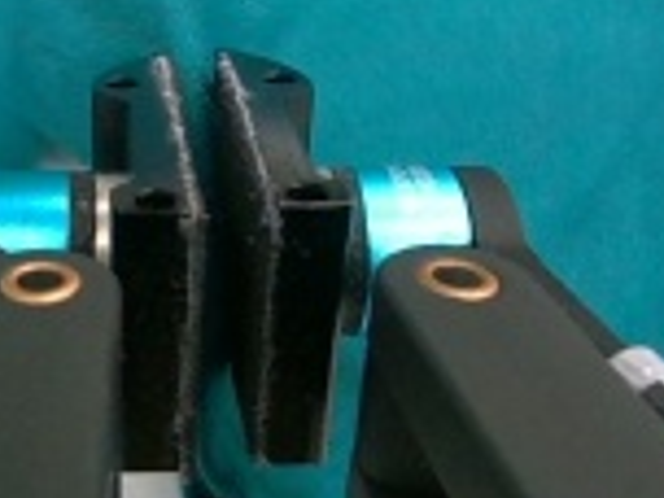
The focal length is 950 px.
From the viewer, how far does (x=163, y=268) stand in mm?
88

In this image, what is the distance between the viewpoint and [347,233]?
8.9cm

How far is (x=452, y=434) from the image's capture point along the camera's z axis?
0.07 m

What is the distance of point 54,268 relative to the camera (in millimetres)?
74

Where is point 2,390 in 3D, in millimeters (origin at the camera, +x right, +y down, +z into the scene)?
(-22, 9, 60)

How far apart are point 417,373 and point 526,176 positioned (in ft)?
0.41

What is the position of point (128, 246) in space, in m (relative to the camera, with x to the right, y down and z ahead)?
(-0.019, 0.000, 0.086)

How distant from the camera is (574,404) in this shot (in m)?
0.07

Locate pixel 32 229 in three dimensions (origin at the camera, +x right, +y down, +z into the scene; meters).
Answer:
(-0.029, -0.002, 0.088)

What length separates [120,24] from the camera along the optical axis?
0.15 m

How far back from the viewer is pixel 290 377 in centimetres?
9.4

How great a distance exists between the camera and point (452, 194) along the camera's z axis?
95 mm

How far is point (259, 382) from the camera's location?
0.309 ft
